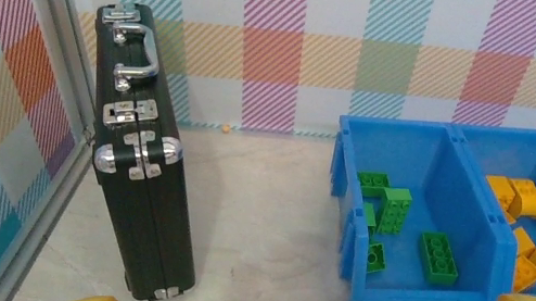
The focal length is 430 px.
### Suppose a drawer is sized exactly for the black case at column 137, row 153. Could the green brick at column 435, row 249 go in it?
yes

### If your backpack had only a little room left, which would be easier to squeeze in: the green brick at column 435, row 249 or the black case at column 137, row 153?
the green brick

